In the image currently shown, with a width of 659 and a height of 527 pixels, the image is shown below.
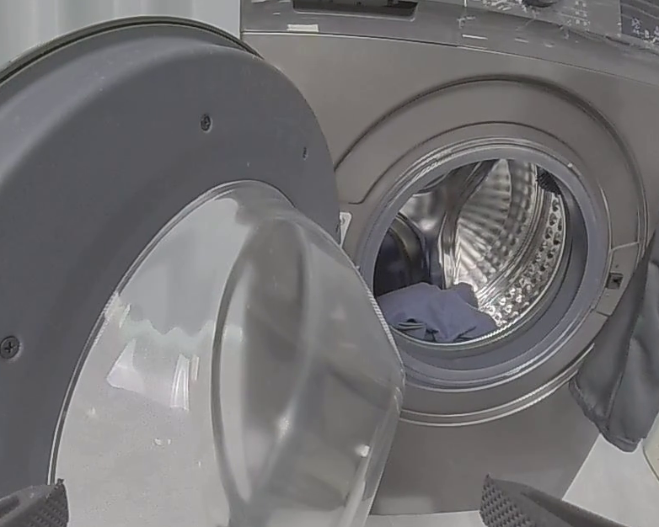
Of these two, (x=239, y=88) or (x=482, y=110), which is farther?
(x=482, y=110)

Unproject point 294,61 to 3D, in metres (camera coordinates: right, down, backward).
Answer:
(-0.031, -0.198, -0.403)

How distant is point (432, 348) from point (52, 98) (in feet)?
1.948

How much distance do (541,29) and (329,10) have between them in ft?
0.716

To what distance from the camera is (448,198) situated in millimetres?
775

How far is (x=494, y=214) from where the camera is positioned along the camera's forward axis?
0.756 m

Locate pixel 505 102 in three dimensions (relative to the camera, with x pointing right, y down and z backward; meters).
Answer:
(0.191, -0.171, -0.442)

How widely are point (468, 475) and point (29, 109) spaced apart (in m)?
0.744

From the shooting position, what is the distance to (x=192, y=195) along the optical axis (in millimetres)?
193

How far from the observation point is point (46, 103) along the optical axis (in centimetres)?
11.7

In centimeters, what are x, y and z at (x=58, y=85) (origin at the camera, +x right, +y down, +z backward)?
(-9.0, -6.1, -12.3)

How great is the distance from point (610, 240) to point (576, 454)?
38.6 centimetres

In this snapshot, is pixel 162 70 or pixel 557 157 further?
pixel 557 157

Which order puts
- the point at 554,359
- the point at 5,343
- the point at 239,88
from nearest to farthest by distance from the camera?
the point at 5,343, the point at 239,88, the point at 554,359

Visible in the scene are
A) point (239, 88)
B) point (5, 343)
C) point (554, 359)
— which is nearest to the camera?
point (5, 343)

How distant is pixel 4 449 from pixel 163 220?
0.109 metres

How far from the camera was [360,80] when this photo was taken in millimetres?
416

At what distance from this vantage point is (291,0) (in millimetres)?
377

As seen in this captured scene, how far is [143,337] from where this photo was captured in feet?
0.527

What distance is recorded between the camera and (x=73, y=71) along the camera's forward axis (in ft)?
0.425

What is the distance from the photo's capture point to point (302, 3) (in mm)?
381

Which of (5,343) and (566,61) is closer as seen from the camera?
(5,343)

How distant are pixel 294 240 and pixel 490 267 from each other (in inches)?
23.96
